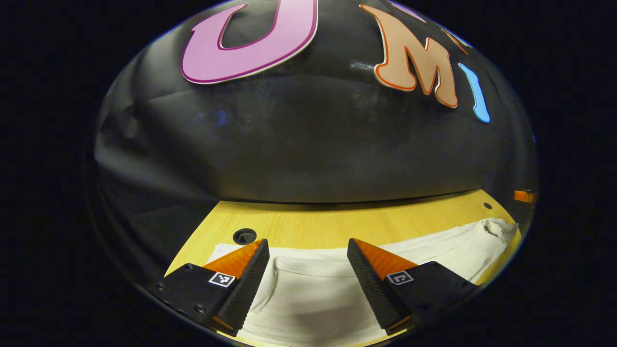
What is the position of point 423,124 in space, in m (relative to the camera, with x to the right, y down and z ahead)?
(0.237, -0.122, 0.236)

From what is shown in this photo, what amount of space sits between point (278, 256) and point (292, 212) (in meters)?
0.143

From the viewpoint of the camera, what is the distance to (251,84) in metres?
0.195

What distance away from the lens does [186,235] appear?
0.302 meters

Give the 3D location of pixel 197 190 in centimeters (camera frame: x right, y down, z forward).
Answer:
(-29.5, 4.3, 33.4)

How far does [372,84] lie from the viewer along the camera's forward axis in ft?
0.653

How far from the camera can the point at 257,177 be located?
12.23 inches

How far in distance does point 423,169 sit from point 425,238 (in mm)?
183

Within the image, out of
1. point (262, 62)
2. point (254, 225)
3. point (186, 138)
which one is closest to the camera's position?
point (262, 62)

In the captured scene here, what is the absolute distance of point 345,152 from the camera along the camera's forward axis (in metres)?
0.278

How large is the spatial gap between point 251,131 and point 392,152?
273 millimetres

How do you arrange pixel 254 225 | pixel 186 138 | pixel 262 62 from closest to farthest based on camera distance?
1. pixel 262 62
2. pixel 186 138
3. pixel 254 225

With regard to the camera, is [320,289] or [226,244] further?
[226,244]

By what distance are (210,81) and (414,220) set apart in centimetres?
55.0

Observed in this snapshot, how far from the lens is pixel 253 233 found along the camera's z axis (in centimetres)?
29.8

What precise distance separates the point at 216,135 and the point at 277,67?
178 millimetres

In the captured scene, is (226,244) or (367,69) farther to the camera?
(226,244)

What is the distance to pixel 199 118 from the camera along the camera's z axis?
221 millimetres

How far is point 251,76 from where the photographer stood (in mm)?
187

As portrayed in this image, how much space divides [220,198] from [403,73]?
53.3 centimetres

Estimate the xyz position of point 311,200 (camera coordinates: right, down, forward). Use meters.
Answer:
(0.007, 0.064, 0.351)

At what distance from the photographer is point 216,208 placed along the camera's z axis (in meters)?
0.376
